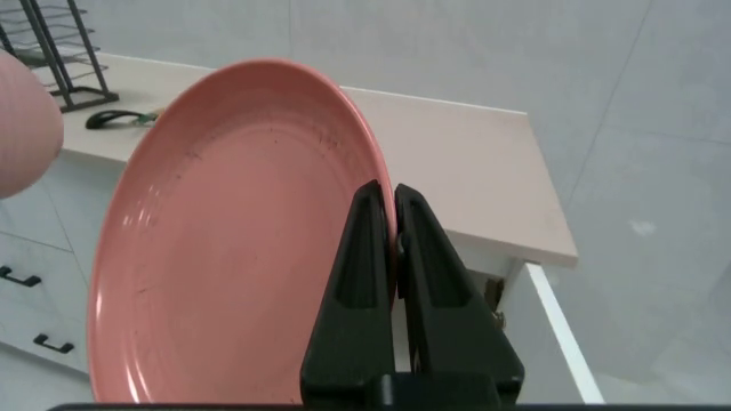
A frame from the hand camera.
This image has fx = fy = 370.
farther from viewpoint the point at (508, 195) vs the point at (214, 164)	The point at (508, 195).
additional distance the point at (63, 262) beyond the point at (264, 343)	59 cm.
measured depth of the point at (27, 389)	98 cm.
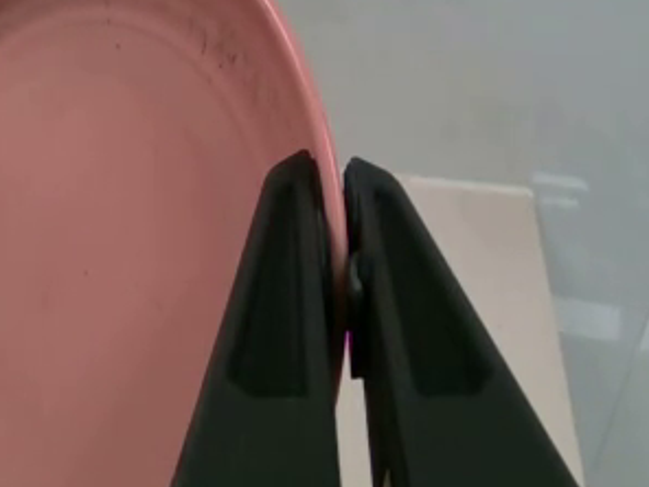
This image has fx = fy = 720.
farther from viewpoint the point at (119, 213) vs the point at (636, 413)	The point at (636, 413).
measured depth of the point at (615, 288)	87 cm.
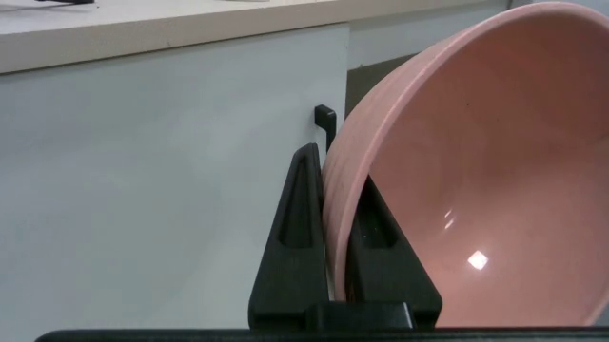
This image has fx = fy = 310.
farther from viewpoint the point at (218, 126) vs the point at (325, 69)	The point at (325, 69).
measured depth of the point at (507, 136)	14 cm.
